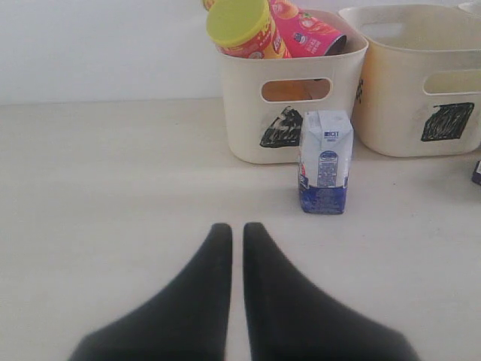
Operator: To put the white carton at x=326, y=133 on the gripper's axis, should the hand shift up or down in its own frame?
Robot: down
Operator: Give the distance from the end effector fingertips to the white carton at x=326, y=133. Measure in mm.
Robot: 248 millimetres
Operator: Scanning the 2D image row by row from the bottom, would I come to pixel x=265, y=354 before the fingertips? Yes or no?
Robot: yes
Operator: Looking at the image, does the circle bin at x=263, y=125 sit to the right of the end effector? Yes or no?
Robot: yes
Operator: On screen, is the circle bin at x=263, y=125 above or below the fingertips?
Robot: above
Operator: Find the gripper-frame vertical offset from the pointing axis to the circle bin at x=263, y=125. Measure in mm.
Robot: 42 millimetres down
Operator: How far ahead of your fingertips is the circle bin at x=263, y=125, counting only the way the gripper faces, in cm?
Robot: 33.3 centimetres
